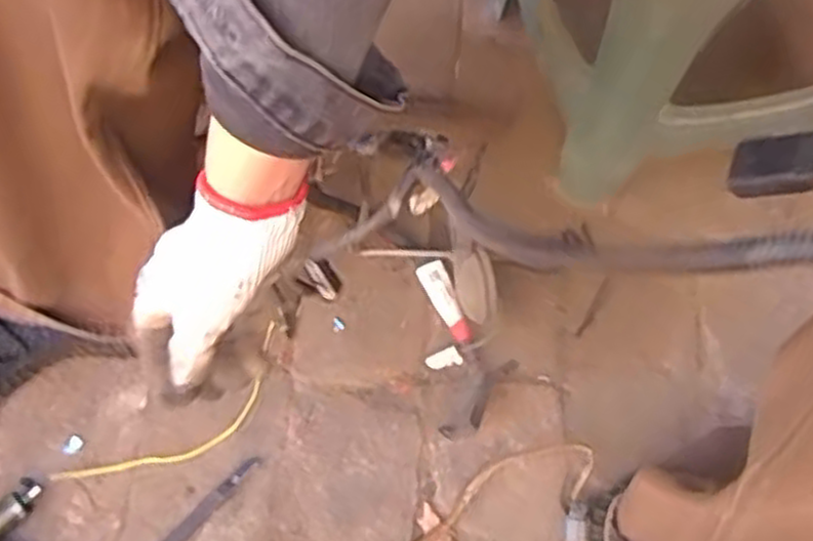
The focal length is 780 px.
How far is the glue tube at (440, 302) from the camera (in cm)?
69.9
